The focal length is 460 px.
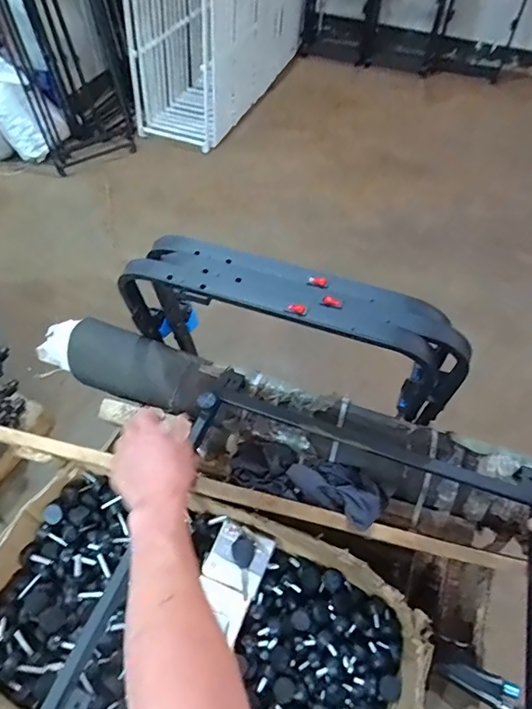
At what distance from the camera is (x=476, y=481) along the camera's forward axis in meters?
0.621

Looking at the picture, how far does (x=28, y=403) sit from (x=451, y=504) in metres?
1.387

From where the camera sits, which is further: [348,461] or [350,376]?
[350,376]

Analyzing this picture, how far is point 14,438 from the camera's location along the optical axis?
707mm

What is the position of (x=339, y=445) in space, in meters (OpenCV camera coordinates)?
(0.107, 0.132, 0.676)

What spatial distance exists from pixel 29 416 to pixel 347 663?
50.24 inches

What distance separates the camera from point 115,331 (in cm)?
81.7

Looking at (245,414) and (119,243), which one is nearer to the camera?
(245,414)

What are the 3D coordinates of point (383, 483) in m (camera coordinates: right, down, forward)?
(0.175, 0.192, 0.691)

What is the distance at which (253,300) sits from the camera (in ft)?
2.027

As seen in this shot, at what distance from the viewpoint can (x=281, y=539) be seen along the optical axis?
0.700m

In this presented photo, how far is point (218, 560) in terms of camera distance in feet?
2.184

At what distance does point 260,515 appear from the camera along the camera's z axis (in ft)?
2.200

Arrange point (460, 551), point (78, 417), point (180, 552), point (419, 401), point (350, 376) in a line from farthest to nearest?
1. point (350, 376)
2. point (78, 417)
3. point (419, 401)
4. point (460, 551)
5. point (180, 552)

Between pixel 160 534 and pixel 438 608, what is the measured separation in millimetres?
530

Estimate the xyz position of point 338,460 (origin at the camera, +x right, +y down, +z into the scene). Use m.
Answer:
(0.108, 0.157, 0.685)

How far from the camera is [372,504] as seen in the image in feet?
2.107

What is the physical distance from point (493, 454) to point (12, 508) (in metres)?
1.487

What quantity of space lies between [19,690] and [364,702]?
0.448 m

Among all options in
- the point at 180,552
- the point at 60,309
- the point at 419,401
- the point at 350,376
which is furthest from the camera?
the point at 60,309

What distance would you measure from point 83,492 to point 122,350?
240mm

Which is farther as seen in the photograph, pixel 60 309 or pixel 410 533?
pixel 60 309

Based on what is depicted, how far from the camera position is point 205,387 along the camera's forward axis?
2.364 feet
